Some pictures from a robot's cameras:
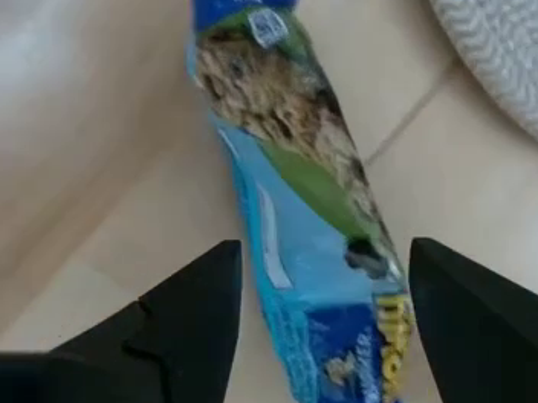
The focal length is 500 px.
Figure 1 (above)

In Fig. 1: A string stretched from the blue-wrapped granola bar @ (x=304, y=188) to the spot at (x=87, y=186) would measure 2 inches.
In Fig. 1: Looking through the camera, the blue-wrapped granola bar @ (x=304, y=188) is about 5 inches away.
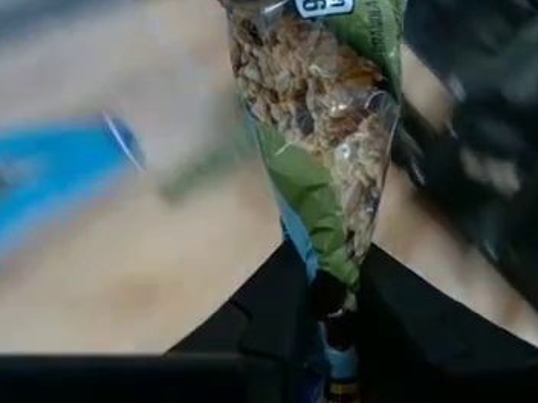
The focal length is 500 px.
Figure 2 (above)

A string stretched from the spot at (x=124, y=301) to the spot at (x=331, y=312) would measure 10 inches.
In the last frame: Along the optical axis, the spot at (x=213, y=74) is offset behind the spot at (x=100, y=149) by 3 inches.
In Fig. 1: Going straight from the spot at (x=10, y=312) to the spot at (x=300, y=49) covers 4 inches.
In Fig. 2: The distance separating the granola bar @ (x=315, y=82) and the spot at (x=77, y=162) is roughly 12 inches.
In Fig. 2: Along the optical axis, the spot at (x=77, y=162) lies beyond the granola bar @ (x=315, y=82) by 10 inches.
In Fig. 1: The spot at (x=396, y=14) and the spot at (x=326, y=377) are 4 inches apart.
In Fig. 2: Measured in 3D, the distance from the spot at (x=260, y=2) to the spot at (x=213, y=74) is 14 inches.
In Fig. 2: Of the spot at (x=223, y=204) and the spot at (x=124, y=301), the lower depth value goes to the spot at (x=124, y=301).
